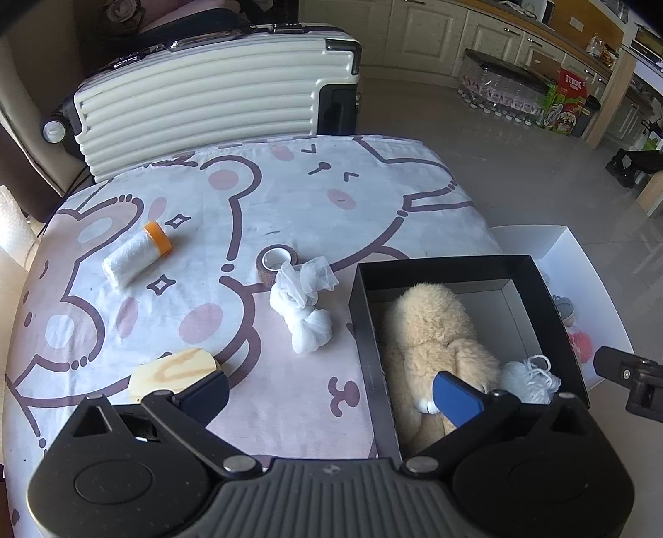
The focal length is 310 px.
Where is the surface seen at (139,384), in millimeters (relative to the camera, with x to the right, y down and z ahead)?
(-173, 74, 236)

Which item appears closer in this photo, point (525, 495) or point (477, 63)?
point (525, 495)

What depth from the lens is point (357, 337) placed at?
0.287 metres

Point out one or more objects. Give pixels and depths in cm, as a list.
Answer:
- tan plush toy (431, 327): 22.6 cm
- black box (451, 264): 27.7 cm
- orange cap (158, 238): 30.9 cm
- cream suitcase (206, 95): 35.7 cm
- white yarn ball (529, 378): 23.4 cm
- white tray (580, 255): 48.3 cm

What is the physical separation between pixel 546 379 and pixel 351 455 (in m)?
0.194

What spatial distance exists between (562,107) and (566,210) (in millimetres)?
789

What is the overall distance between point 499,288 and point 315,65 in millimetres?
403

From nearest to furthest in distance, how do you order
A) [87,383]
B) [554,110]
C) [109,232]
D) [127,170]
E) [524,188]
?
[87,383] → [109,232] → [127,170] → [524,188] → [554,110]

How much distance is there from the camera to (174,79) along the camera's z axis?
31.6cm

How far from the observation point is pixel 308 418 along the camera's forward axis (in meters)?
0.257

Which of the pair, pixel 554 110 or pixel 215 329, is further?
pixel 554 110

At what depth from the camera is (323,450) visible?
0.243 m

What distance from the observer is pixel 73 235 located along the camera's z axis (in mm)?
354

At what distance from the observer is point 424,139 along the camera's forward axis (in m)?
0.826

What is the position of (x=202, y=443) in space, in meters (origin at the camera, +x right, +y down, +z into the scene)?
(-0.032, 0.035, 0.067)

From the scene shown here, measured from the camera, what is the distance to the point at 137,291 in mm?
308

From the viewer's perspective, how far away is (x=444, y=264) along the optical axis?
0.276 metres

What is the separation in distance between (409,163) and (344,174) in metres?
0.119
